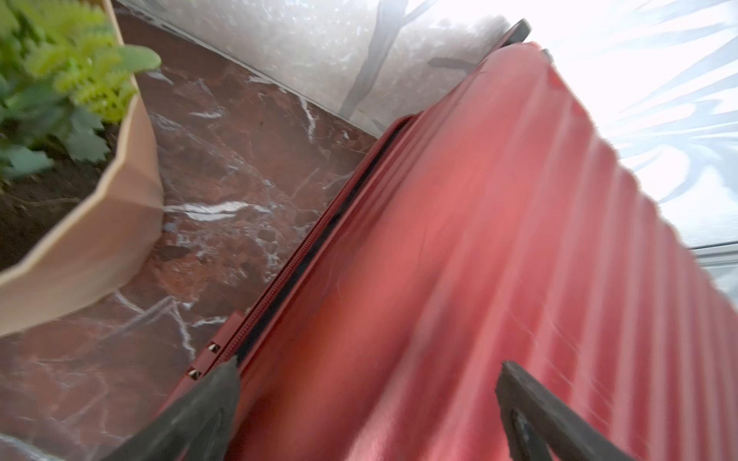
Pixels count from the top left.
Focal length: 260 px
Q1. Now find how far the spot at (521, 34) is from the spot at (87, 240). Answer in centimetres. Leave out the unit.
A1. 37.5

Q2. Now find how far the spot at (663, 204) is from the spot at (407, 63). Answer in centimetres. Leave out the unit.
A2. 54.4

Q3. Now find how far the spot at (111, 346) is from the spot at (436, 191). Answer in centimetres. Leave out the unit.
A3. 29.5

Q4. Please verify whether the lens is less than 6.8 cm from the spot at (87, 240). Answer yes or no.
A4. No.

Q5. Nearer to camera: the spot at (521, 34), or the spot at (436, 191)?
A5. spot at (436, 191)

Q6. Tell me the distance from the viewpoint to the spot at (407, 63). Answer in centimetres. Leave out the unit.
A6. 32.4

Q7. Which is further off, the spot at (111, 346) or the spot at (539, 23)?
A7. spot at (539, 23)

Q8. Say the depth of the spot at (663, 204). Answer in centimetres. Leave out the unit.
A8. 47.8

